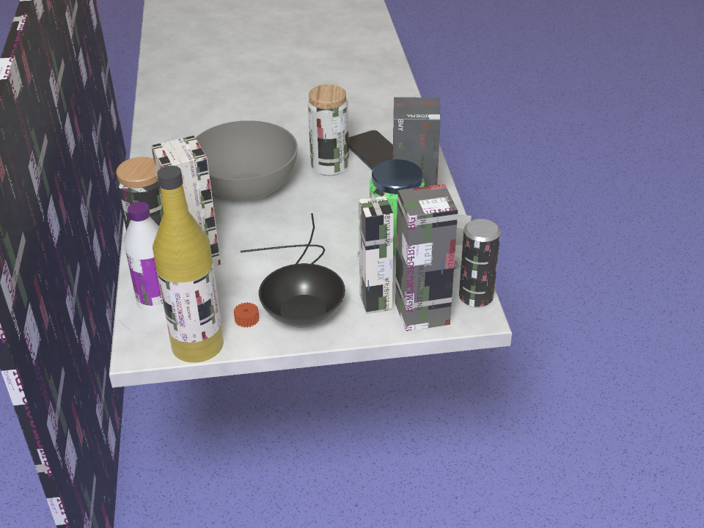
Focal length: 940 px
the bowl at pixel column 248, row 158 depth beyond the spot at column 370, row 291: 33 cm.
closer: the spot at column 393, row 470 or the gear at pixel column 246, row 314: The gear at pixel column 246, row 314.
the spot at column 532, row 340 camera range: 230 cm.
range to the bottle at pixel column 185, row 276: 125 cm.
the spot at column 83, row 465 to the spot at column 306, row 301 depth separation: 23 cm.
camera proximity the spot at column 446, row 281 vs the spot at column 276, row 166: The spot at column 446, row 281.
